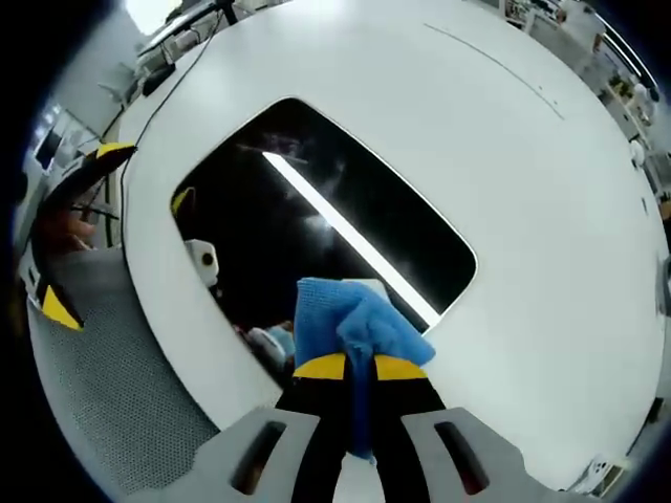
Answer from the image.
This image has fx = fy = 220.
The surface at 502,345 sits 12.9 centimeters from the camera.
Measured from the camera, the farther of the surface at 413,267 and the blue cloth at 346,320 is the surface at 413,267.
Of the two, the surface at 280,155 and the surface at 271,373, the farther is the surface at 280,155.
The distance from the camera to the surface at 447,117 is 16.4 centimeters.
